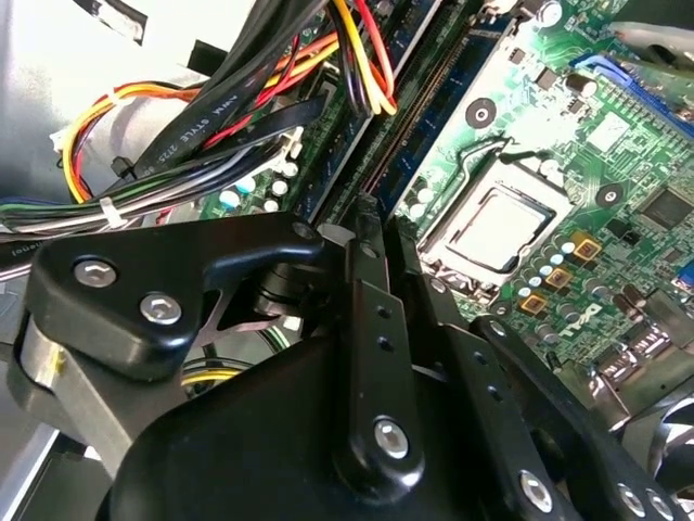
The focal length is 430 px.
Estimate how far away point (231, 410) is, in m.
0.063
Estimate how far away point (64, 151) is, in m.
0.155
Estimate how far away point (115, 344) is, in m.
0.065
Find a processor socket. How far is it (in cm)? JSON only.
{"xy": [502, 217], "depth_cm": 18.6}
